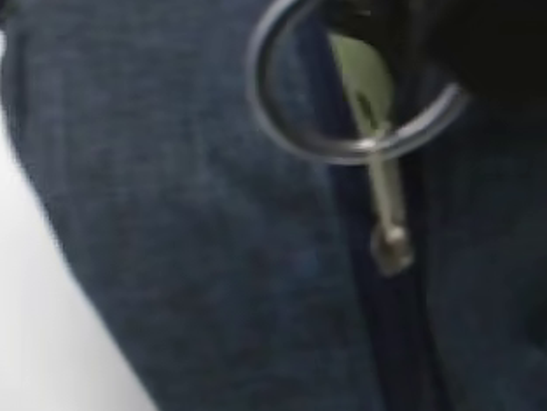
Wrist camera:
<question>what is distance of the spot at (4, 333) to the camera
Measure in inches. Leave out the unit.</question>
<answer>14.8</answer>
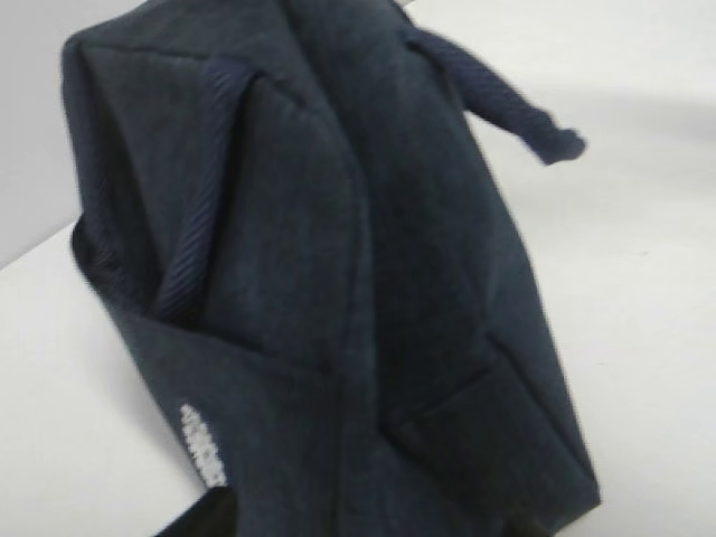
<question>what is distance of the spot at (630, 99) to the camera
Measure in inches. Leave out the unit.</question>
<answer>18.1</answer>
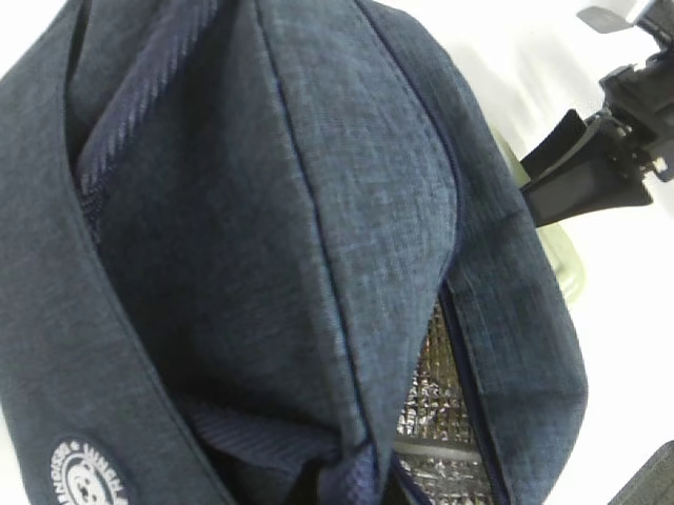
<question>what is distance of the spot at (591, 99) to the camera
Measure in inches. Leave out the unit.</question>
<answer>17.1</answer>
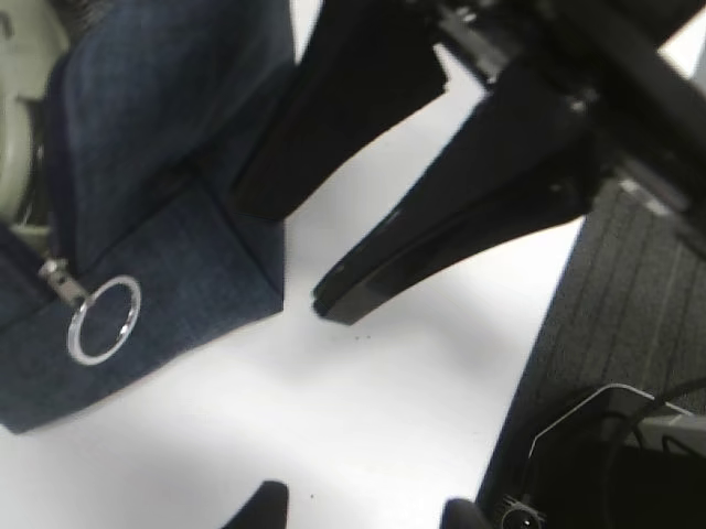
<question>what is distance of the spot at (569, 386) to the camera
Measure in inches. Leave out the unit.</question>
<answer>40.6</answer>
